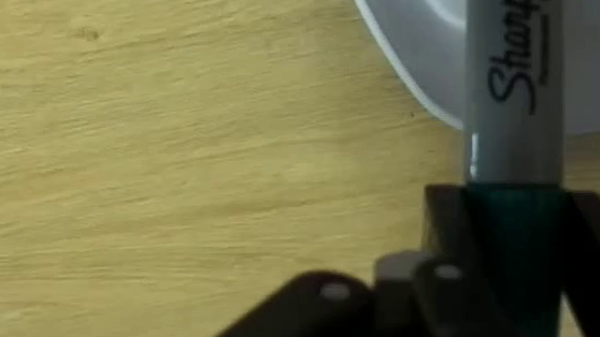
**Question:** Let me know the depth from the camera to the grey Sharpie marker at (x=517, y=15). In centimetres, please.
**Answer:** 16.6 centimetres

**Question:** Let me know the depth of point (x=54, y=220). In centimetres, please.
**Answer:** 45.0 centimetres

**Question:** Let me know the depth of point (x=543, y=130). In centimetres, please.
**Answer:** 16.4 centimetres

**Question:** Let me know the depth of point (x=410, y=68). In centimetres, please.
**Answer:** 29.0 centimetres

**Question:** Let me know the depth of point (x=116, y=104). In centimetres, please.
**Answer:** 39.1 centimetres

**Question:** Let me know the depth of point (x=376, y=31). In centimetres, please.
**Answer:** 27.8 centimetres

